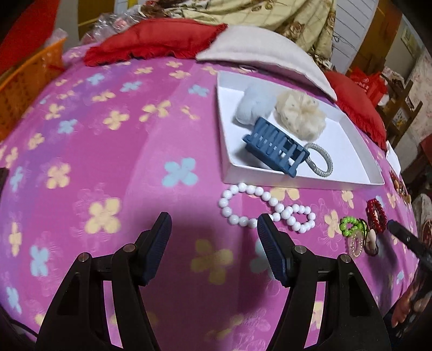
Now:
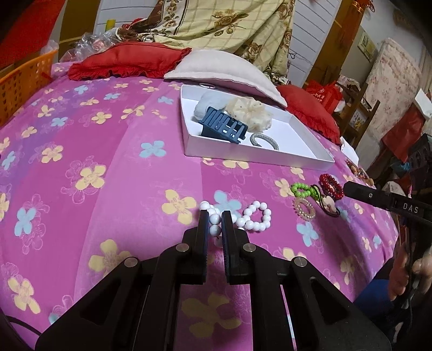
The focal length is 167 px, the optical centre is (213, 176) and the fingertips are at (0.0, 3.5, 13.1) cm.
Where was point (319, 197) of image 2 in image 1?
[364, 233]
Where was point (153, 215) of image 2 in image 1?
[179, 274]
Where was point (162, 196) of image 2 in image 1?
[191, 248]
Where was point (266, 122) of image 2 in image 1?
[320, 129]
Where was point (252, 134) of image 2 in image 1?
[305, 144]
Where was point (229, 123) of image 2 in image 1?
[286, 146]
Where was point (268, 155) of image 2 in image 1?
[322, 183]
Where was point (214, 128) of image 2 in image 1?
[264, 152]
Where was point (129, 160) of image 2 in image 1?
[149, 191]
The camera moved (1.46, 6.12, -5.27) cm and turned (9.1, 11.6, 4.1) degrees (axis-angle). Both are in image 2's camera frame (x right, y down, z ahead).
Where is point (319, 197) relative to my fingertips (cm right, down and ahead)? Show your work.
Same point in image 1: (364, 233)
Lens distortion: too large to triangulate
Estimated depth ≈ 23.8 cm
Right of the camera ≈ 17.7 cm
Down from the camera ≈ 3.5 cm
Offset = (right, down, depth) - fingertips = (17.7, 3.5, 23.8) - (0.0, 3.5, 13.1) = (17.7, 0.0, 10.7) cm
Would the fingertips close on that exact spot? no
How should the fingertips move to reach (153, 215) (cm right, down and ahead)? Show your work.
Same point in image 1: (179, 274)
Lens distortion: too large to triangulate
Estimated depth ≈ 14.7 cm
Right of the camera ≈ -5.6 cm
Down from the camera ≈ 3.7 cm
Offset = (right, down, depth) - fingertips = (-5.6, 3.7, 14.7) - (0.0, 3.5, 13.1) = (-5.6, 0.2, 1.6) cm
Would the fingertips close on that exact spot? no
